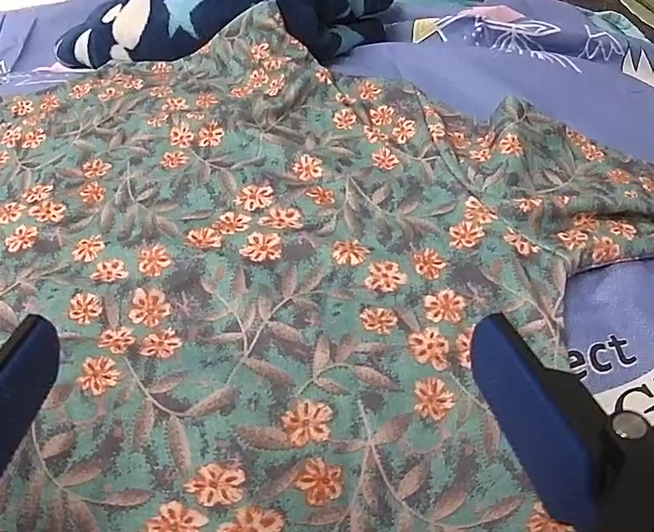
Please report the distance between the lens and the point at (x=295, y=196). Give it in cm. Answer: Roughly 27.5 cm from the viewpoint.
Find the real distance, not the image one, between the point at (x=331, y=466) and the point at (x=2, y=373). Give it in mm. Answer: The distance is about 126 mm.
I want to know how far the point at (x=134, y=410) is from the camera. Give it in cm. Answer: Around 18.5 cm.
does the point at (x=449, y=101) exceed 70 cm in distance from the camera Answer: no
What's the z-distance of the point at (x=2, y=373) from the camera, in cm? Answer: 8.2 cm from the camera.
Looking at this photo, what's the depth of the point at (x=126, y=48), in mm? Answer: 446 mm, roughly.
